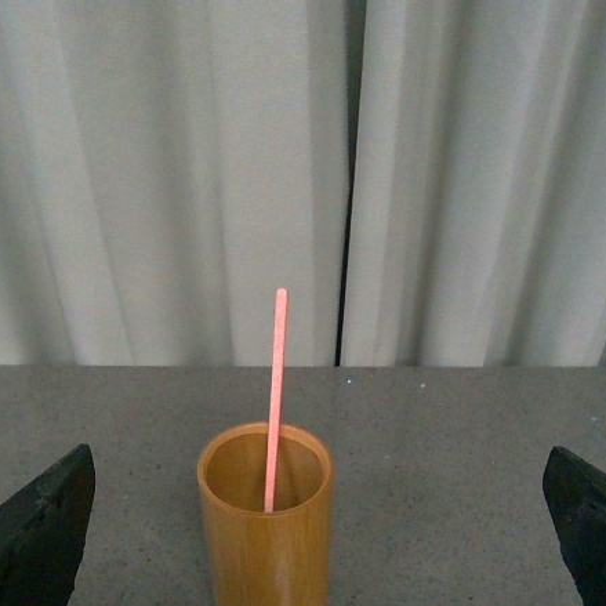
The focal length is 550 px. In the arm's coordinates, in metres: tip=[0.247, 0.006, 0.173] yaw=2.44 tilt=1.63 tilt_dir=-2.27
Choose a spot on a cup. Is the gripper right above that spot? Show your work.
Cup: at (269, 558)
Where the gripper would land: below the picture
Offset right in the picture ≈ -0.010 m
Offset up in the picture ≈ 0.138 m
Picture right, in the arm's axes = (cos(yaw), sin(yaw)) = (cos(2.44), sin(2.44)) = (-0.764, 0.645)
Picture up, in the arm's axes = (-sin(yaw), cos(yaw)) = (-0.645, -0.764)
Move = offset right × picture right + offset up × picture up = -0.010 × (-0.764, 0.645) + 0.138 × (-0.645, -0.764) = (-0.081, -0.112) m
Target = tip + move = (0.247, 0.006) + (-0.081, -0.112) = (0.166, -0.106) m
Distance to move = √((-0.081)² + (-0.112)²) = 0.138 m
Lined up (within 0.02 m)? 0.138 ≥ 0.02, so no
